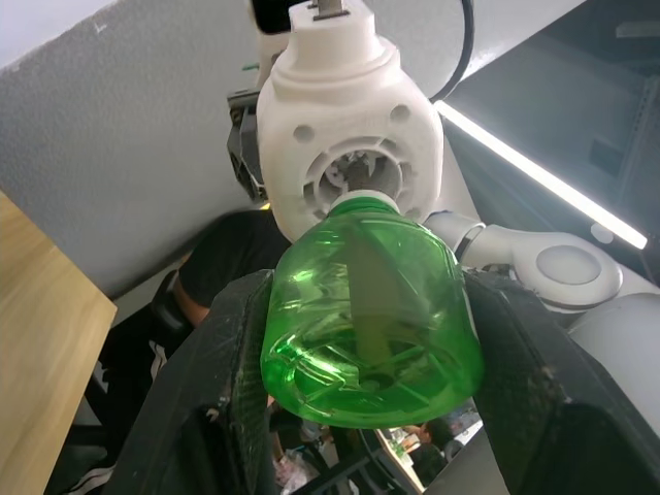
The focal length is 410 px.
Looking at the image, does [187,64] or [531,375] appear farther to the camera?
[187,64]

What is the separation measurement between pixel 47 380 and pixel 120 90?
42.8 cm

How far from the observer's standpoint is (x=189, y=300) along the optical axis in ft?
2.922

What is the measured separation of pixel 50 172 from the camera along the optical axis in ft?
2.067

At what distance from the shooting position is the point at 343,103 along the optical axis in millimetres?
104

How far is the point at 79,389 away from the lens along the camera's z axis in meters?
0.365

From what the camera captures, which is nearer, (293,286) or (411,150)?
(293,286)

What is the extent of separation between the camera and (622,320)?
23.1 centimetres

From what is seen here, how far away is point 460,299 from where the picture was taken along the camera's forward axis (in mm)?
79

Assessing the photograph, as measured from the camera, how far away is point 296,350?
0.240 ft

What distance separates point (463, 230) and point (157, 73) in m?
0.518

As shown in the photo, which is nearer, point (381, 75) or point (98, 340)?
point (381, 75)

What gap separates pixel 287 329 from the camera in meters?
0.073

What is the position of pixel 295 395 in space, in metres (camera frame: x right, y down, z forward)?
(-0.007, 0.029, 0.078)

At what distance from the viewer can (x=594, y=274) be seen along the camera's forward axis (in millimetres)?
258

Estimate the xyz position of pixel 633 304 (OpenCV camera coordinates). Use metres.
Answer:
(0.177, 0.034, 0.236)

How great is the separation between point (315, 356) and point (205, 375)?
20 millimetres

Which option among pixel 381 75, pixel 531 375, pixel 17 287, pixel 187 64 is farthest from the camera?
pixel 187 64

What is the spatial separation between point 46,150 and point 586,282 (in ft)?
2.290

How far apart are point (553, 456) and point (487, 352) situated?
0.063ft

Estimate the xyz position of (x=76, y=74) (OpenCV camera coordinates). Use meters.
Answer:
(-0.344, -0.232, 0.544)

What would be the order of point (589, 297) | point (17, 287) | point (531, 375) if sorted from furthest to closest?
point (17, 287)
point (589, 297)
point (531, 375)
